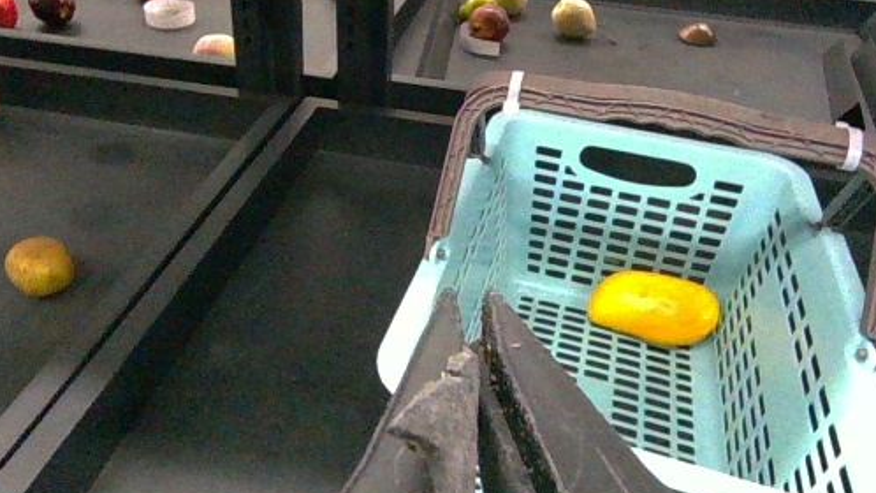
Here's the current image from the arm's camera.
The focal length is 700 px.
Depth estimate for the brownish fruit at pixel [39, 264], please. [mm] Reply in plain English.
From the lens, the brownish fruit at pixel [39, 264] is about 684 millimeters away.
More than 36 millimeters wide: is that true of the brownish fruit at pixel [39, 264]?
yes
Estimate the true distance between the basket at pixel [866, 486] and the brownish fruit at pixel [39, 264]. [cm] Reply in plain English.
distance from the basket at pixel [866, 486] to the brownish fruit at pixel [39, 264] is roughly 68.5 centimeters
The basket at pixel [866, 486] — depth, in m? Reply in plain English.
From the lens, the basket at pixel [866, 486] is about 0.366 meters away.
